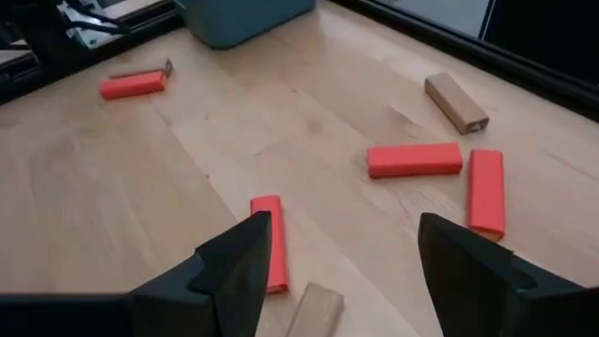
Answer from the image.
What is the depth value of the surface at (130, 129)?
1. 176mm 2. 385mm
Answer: 2. 385mm
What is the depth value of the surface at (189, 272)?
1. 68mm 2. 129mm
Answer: 1. 68mm
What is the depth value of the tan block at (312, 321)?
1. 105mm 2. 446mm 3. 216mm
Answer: 3. 216mm
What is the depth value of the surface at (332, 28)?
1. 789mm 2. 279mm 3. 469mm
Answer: 3. 469mm
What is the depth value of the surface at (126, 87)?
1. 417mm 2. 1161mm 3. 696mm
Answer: 1. 417mm
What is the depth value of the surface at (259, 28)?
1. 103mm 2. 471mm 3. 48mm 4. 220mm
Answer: 2. 471mm
